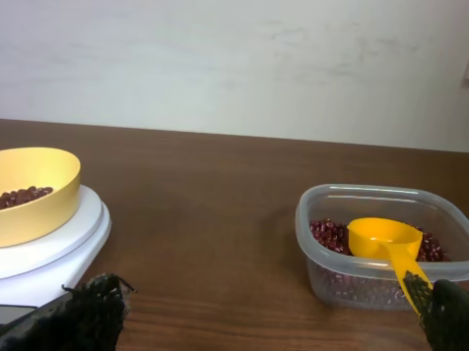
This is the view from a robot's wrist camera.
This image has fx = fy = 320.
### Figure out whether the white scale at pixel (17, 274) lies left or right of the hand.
left

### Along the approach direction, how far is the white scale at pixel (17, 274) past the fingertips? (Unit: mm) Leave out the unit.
134

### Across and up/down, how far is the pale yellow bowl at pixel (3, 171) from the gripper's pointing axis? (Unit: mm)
left 287, down 61

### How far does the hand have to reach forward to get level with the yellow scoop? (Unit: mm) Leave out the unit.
193

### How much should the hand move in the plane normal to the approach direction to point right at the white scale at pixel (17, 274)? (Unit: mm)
left 219, down 114

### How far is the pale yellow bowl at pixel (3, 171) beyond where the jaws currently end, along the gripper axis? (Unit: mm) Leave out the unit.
227

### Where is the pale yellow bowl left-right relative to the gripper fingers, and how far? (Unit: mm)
left 287

